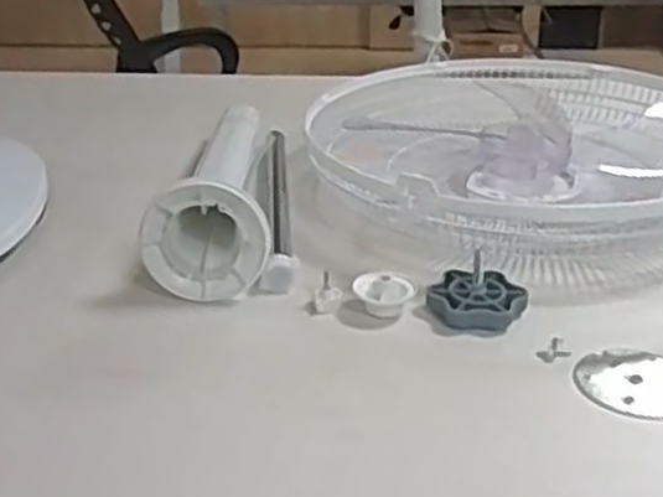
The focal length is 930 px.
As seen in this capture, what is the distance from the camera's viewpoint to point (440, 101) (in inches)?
43.75

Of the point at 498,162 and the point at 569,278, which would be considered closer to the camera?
the point at 569,278

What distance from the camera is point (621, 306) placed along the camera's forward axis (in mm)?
783

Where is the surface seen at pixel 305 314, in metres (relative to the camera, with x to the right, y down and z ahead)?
(-0.021, 0.053, 0.766)

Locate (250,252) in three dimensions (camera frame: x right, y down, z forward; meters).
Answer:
(-0.067, 0.003, 0.773)

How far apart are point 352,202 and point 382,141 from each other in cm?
12.8

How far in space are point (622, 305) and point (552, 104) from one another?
42.0cm

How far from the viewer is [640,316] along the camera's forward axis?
0.77 meters

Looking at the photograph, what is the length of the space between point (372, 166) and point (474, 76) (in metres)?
0.24

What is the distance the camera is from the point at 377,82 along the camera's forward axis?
3.616 ft

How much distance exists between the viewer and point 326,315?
0.76 meters

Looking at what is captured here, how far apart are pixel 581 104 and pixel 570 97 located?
1.7 centimetres

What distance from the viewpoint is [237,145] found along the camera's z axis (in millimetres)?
977

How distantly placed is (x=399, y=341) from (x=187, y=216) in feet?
0.70

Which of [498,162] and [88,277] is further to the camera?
[498,162]

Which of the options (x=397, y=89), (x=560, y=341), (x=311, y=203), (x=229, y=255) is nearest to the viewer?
(x=560, y=341)

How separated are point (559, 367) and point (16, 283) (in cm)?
45.8

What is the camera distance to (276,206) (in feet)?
3.03

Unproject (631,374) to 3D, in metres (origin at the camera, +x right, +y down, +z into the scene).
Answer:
(0.215, 0.090, 0.693)

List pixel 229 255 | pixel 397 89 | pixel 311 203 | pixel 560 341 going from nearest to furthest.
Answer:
pixel 560 341 → pixel 229 255 → pixel 311 203 → pixel 397 89

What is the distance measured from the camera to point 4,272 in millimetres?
818

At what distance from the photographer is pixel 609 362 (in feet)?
2.32

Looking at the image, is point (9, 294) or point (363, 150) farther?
point (363, 150)
